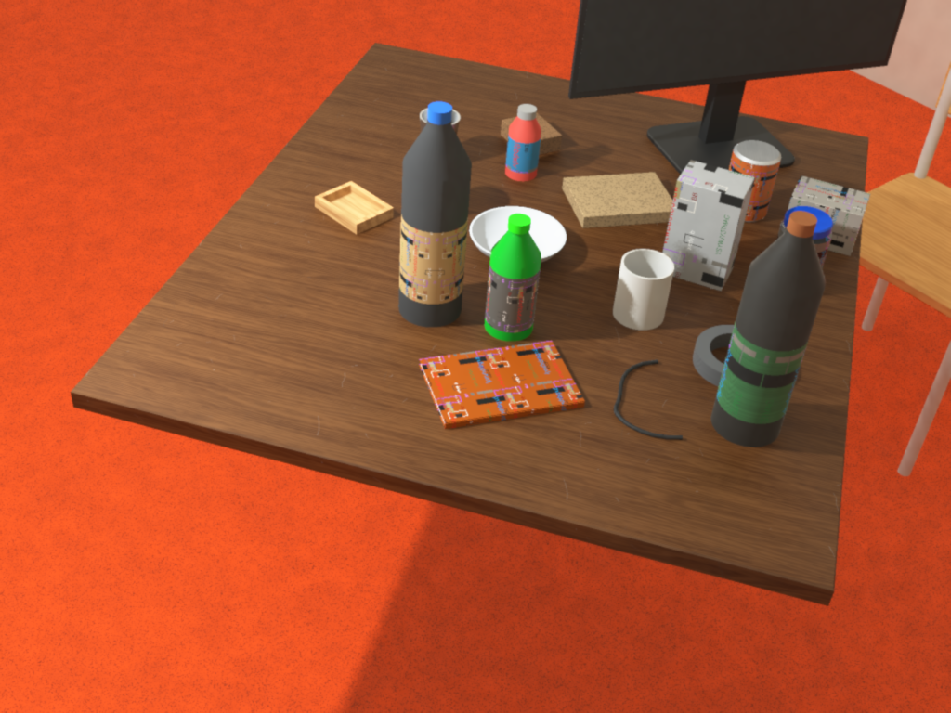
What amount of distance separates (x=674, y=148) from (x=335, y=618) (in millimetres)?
1083

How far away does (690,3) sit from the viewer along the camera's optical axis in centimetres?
185.7

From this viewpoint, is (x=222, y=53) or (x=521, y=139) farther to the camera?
(x=222, y=53)

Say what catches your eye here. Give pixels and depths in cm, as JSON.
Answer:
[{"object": "monitor", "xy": [723, 58], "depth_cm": 194.4}, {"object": "box", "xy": [707, 223], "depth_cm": 168.4}]

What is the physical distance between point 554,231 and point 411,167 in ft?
1.202

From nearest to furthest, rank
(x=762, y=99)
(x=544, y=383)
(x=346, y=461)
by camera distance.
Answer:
1. (x=346, y=461)
2. (x=544, y=383)
3. (x=762, y=99)

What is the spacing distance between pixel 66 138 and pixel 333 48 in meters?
1.036

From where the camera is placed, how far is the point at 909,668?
227.7 cm

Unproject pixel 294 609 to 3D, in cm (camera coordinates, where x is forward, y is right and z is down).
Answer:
(229.2, -34.8, 48.8)

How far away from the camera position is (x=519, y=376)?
1546mm

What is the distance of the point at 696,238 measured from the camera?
1.705 m

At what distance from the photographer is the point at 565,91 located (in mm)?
2199

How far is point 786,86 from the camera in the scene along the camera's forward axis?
164.49 inches

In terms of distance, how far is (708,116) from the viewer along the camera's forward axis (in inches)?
80.02

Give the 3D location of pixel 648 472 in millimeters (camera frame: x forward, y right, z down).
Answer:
(1439, 210, 140)

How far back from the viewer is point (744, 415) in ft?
4.777

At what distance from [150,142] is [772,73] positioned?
2.194 metres

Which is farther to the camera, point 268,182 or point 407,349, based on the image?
point 268,182
